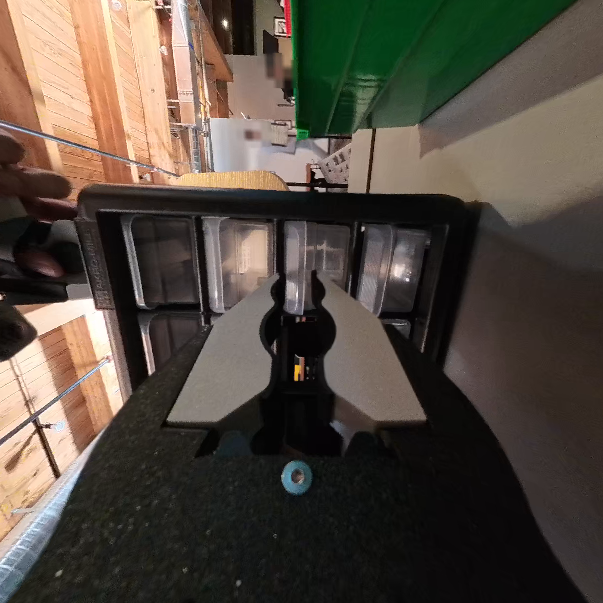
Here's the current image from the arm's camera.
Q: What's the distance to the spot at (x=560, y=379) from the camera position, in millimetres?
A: 94 millimetres
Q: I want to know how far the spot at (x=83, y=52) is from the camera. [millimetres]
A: 3100 millimetres
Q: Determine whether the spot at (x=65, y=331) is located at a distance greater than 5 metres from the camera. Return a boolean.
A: false
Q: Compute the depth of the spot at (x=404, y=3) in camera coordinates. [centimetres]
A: 8.6 centimetres
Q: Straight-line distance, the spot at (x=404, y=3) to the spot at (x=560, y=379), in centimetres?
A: 14.4 centimetres
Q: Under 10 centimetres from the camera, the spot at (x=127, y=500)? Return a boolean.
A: true
